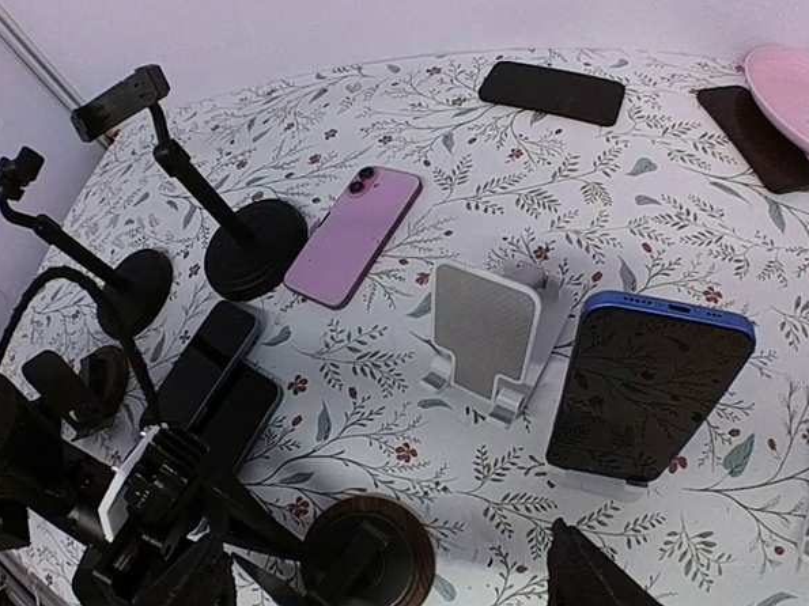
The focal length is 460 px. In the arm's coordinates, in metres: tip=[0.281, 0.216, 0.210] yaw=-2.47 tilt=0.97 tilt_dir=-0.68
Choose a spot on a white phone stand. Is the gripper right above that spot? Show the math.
White phone stand: pixel (498, 325)
Going straight down, the gripper lands at: (492, 549)
Offset right in the image: about 0.022 m
Offset up in the image: about 0.116 m
Image right, in the arm's axes = (cos(yaw), sin(yaw)) = (cos(-2.47), sin(-2.47)) = (-0.783, -0.622)
Image up, in the arm's axes = (-sin(yaw), cos(yaw)) = (0.622, -0.783)
Move = offset right * image right + offset up * image up = 0.022 * (-0.783, -0.622) + 0.116 * (0.622, -0.783) = (0.055, -0.105) m
Target = tip + move = (0.281, 0.216) + (0.055, -0.105) = (0.336, 0.111) m
Length of the move = sqrt(0.055^2 + (-0.105)^2) = 0.119 m
Lined up (within 0.02 m)? 0.119 >= 0.02, so no
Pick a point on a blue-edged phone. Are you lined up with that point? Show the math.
Blue-edged phone: pixel (654, 362)
Going straight down, the gripper lands at: (492, 549)
Offset right in the image: about 0.085 m
Offset up in the image: about 0.062 m
Image right, in the arm's axes = (cos(yaw), sin(yaw)) = (cos(-2.47), sin(-2.47)) = (-0.783, -0.622)
Image up, in the arm's axes = (-sin(yaw), cos(yaw)) = (0.622, -0.783)
Move = offset right * image right + offset up * image up = 0.085 * (-0.783, -0.622) + 0.062 * (0.622, -0.783) = (-0.028, -0.101) m
Target = tip + move = (0.281, 0.216) + (-0.028, -0.101) = (0.253, 0.115) m
Length of the move = sqrt((-0.028)^2 + (-0.101)^2) = 0.105 m
Lined up (within 0.02 m)? 0.105 >= 0.02, so no
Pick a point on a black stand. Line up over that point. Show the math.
Black stand: pixel (259, 239)
Going straight down, the gripper lands at: (492, 549)
Offset right in the image: about -0.183 m
Offset up in the image: about 0.273 m
Image right, in the arm's axes = (cos(yaw), sin(yaw)) = (cos(-2.47), sin(-2.47)) = (-0.783, -0.622)
Image up, in the arm's axes = (-sin(yaw), cos(yaw)) = (0.622, -0.783)
Move = offset right * image right + offset up * image up = -0.183 * (-0.783, -0.622) + 0.273 * (0.622, -0.783) = (0.313, -0.100) m
Target = tip + move = (0.281, 0.216) + (0.313, -0.100) = (0.594, 0.116) m
Length of the move = sqrt(0.313^2 + (-0.100)^2) = 0.329 m
Lined up to begin with (within 0.02 m)? 0.329 >= 0.02, so no
